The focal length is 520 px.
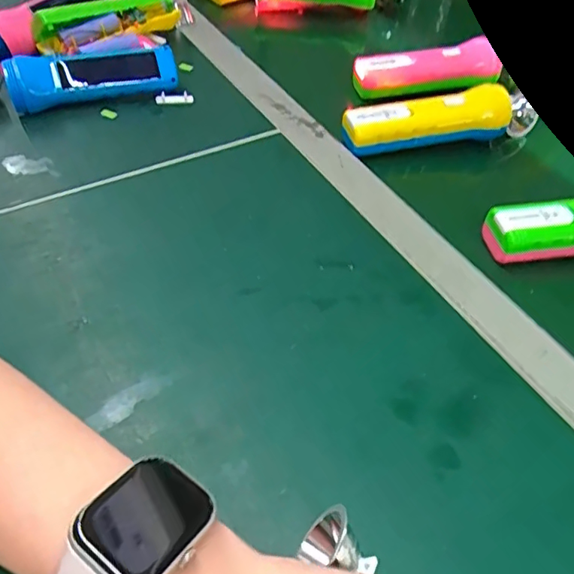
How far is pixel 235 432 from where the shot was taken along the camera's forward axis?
0.304m

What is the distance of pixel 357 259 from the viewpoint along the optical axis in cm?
39.2

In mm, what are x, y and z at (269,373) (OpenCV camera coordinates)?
(-11, 54, 328)

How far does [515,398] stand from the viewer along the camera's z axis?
32.5 cm

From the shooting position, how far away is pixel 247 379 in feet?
1.062

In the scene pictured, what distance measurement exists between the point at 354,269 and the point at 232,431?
151mm

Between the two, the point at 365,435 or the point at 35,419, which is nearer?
the point at 35,419

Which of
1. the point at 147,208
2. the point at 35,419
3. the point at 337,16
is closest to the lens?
the point at 35,419

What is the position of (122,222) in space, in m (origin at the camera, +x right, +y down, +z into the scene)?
(-0.127, -0.050, 0.403)

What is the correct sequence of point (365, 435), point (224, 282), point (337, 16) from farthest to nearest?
point (337, 16)
point (224, 282)
point (365, 435)

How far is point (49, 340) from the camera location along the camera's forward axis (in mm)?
338

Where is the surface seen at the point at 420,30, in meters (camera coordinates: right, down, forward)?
(0.218, -0.419, 0.851)

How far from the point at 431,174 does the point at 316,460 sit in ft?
1.022

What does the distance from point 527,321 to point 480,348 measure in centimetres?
4.4

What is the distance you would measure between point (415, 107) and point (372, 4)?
249 millimetres

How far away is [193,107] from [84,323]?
0.265 metres

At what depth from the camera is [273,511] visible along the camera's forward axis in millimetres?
281

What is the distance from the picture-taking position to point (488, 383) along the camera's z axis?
330 millimetres

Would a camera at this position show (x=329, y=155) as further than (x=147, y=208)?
Yes

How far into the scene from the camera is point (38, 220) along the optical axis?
0.406 meters

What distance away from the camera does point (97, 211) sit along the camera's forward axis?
41.2 centimetres

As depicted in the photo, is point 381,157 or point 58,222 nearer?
point 58,222

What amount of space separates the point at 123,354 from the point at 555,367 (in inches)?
10.95
